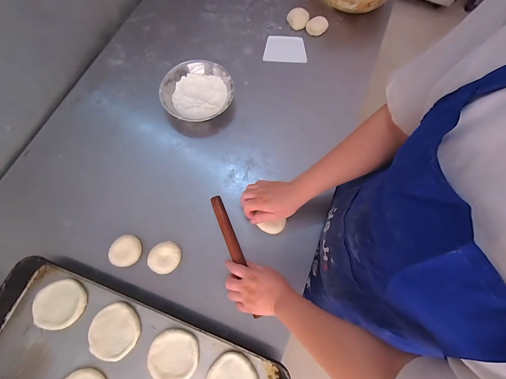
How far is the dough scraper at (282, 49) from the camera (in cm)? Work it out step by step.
Edge pixels: (262, 56), (307, 59)
Actual span ≈ 14.0 cm
Span in the image = √((307 − 262)² + (59 − 56)²) = 45 px
Focal length ≈ 240 px
Depth = focal length × actual span / span in the image = 240 × 14.0 / 45 = 74.7 cm
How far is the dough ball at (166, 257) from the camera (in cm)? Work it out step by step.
Edge pixels: (147, 258), (181, 258)
Actual span ≈ 7.9 cm
Span in the image = 181 − 147 = 34 px
Depth = focal length × actual span / span in the image = 240 × 7.9 / 34 = 55.8 cm
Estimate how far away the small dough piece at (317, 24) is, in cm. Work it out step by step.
Edge pixels: (305, 25), (328, 25)
Actual span ≈ 7.4 cm
Span in the image = 328 − 305 = 23 px
Depth = focal length × actual span / span in the image = 240 × 7.4 / 23 = 77.2 cm
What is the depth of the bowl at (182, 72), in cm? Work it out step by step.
Edge pixels: (158, 90), (234, 90)
Actual span ≈ 20.7 cm
Span in the image = 234 − 158 = 76 px
Depth = focal length × actual span / span in the image = 240 × 20.7 / 76 = 65.4 cm
